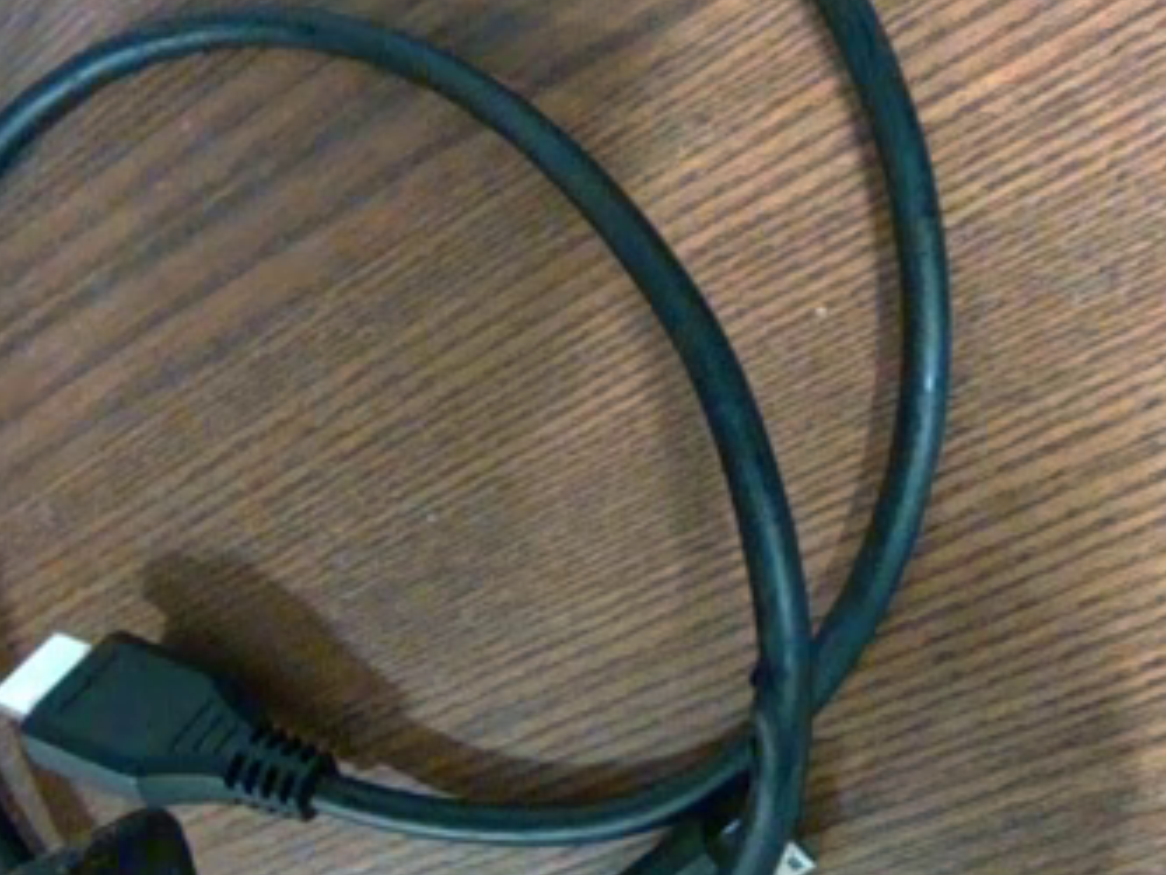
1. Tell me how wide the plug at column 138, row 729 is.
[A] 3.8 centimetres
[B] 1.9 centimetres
[B] 1.9 centimetres
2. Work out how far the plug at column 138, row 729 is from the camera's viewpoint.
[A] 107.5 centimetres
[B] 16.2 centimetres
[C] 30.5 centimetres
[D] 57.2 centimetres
[B] 16.2 centimetres
